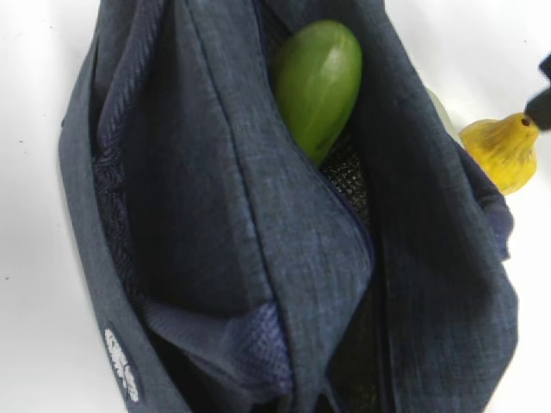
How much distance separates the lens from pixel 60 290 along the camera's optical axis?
0.265 m

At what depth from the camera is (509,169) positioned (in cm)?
33.3

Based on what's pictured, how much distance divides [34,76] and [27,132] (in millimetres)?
42

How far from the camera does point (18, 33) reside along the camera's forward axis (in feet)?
0.966

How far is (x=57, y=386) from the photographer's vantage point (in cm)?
25.1

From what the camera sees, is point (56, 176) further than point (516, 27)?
No

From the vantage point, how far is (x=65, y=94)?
29.5 centimetres

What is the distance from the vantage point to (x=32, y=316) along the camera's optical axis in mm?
256

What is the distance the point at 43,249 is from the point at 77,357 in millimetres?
69

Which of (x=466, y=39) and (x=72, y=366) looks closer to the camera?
(x=72, y=366)

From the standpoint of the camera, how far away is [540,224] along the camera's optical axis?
0.410 meters

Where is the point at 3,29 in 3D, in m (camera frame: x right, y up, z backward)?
(-0.186, 0.112, -0.293)

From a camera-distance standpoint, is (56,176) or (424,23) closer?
(56,176)

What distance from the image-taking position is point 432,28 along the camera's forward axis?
1.398ft

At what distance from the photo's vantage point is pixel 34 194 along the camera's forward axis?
27.3 cm

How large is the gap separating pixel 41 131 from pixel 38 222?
62 millimetres

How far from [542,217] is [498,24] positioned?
0.698 ft

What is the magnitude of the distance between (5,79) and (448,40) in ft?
1.285

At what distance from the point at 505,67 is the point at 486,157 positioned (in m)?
0.173

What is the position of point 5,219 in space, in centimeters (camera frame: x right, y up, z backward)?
(-16.6, -1.7, -26.3)

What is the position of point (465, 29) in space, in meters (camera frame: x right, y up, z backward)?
(0.196, 0.169, -0.443)
